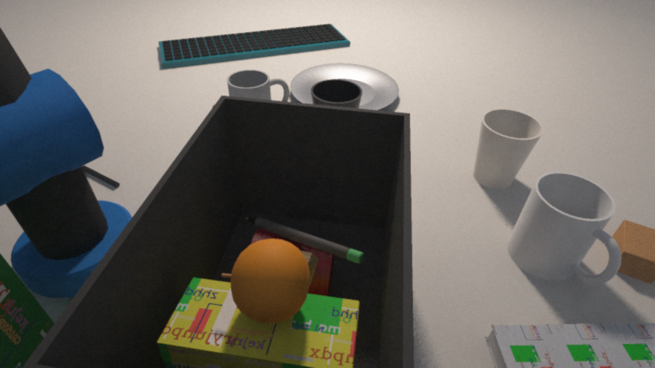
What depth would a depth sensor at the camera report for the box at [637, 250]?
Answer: That's 0.459 meters.
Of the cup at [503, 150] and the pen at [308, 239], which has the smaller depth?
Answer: That's the pen.
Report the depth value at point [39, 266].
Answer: Approximately 0.421 meters.
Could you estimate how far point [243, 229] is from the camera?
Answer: That's 0.510 meters.
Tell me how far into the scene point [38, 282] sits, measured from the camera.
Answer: About 0.411 meters.
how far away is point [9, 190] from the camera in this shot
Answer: Roughly 0.341 meters from the viewpoint.
